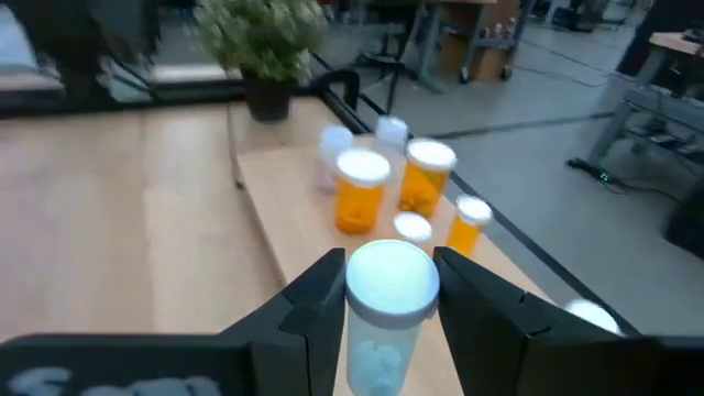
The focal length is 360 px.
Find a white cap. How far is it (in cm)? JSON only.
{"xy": [392, 278], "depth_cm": 9.6}
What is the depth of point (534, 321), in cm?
6.2
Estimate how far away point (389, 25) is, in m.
3.217
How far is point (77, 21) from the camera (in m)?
0.441
